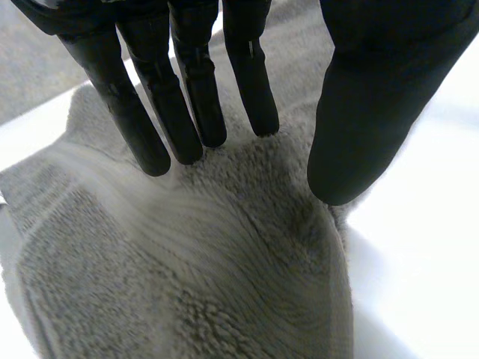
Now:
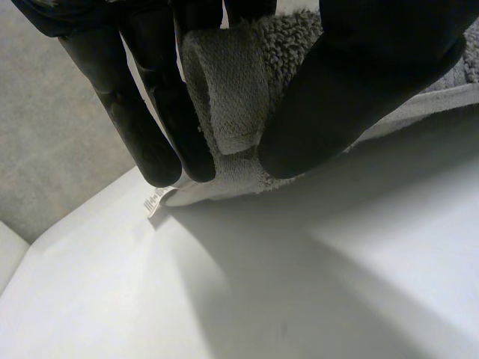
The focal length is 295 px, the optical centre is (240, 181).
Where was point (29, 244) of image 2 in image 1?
out of view
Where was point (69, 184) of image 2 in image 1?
out of view
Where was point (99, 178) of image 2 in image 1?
out of view
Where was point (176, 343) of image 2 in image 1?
out of view
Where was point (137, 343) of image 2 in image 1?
out of view
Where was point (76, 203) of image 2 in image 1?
out of view
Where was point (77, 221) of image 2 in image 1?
out of view
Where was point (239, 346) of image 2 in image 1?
out of view
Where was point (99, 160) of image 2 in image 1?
out of view
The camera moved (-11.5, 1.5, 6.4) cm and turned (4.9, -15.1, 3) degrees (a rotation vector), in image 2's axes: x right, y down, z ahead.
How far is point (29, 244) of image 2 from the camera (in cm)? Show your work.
Same point in image 1: out of view, so can't triangulate
Depth: about 60.0 cm
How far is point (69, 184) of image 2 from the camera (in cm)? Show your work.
Same point in image 1: out of view, so can't triangulate
Depth: about 60.9 cm
